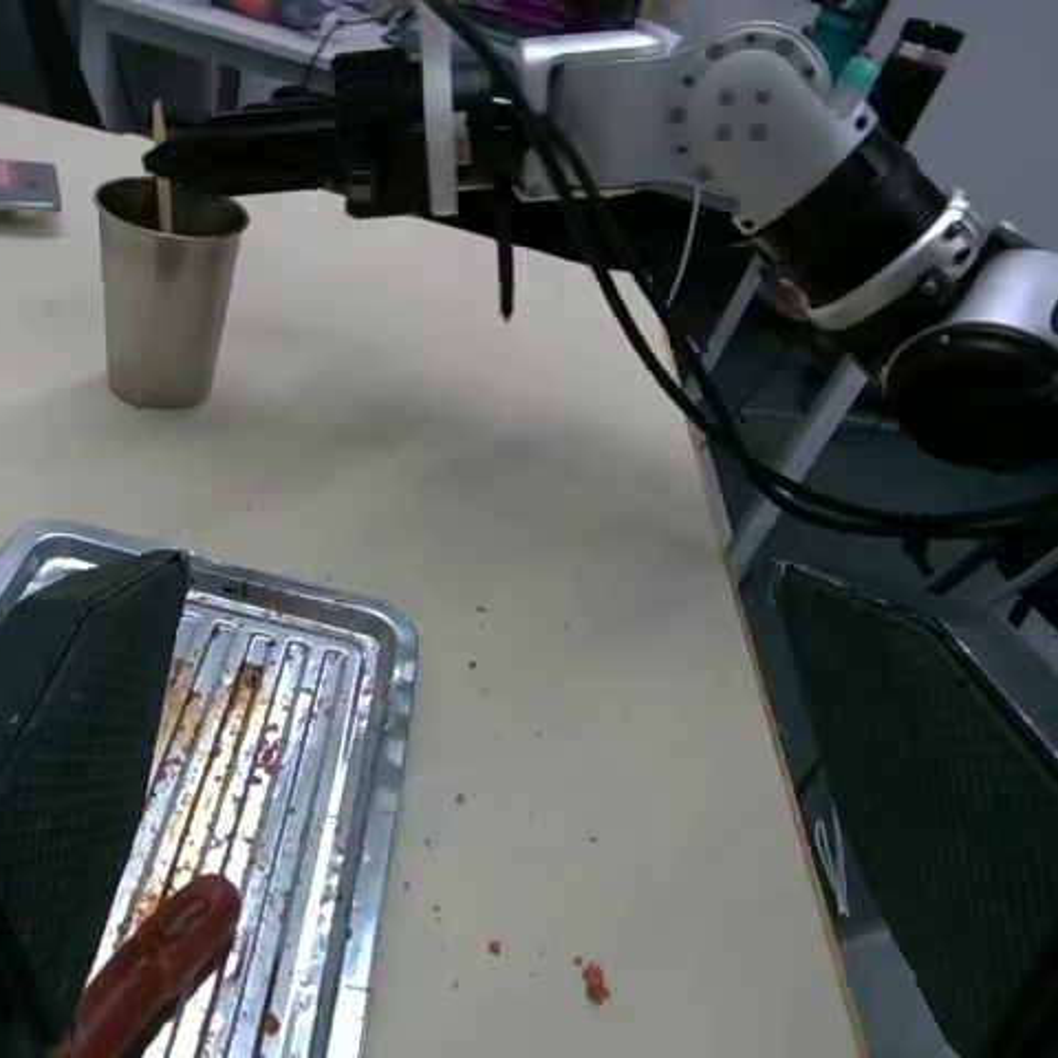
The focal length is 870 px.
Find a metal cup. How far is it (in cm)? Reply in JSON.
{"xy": [166, 281], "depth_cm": 35.6}
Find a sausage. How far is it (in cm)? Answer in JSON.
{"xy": [181, 946], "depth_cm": 20.2}
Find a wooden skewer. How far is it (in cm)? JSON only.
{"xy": [162, 131], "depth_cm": 34.7}
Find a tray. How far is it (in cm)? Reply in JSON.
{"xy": [283, 732], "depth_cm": 27.1}
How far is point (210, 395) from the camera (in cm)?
41.7
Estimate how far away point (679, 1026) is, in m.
0.235
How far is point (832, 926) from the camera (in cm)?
27.3
